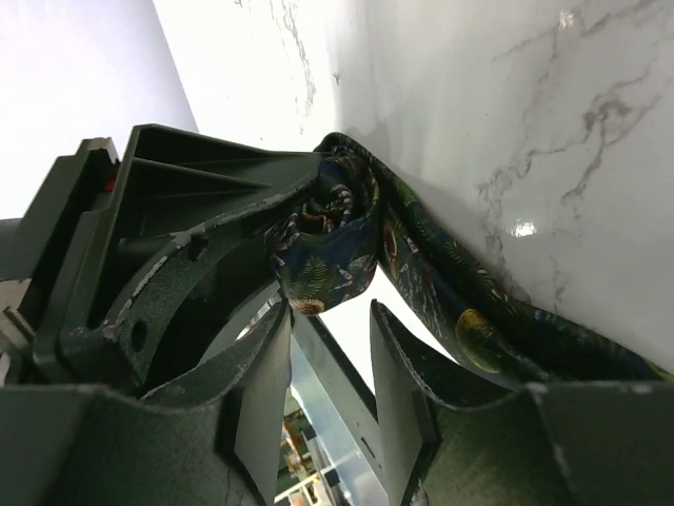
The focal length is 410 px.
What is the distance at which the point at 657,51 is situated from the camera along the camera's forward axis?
64 mm

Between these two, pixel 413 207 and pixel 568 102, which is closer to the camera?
pixel 568 102

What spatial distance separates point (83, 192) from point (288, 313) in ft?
0.26

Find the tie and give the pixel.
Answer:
(442, 306)

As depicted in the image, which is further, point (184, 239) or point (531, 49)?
point (184, 239)

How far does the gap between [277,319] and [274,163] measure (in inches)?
2.97

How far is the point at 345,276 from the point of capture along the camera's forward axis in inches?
6.20

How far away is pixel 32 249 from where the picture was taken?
10.9 cm

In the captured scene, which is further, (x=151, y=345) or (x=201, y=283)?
(x=201, y=283)

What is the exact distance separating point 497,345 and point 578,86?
67 mm

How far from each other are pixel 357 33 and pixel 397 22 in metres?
0.03

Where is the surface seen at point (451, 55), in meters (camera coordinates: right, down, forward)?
(0.030, -0.051, 0.104)

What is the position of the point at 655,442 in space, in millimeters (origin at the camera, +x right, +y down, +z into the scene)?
(25, 14, 31)

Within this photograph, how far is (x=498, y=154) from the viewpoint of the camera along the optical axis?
0.10m

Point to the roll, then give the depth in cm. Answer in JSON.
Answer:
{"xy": [325, 248], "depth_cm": 14.7}

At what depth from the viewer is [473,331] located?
0.12m

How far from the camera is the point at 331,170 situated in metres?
0.17

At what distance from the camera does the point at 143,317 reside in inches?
4.19

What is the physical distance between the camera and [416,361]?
3.59 inches
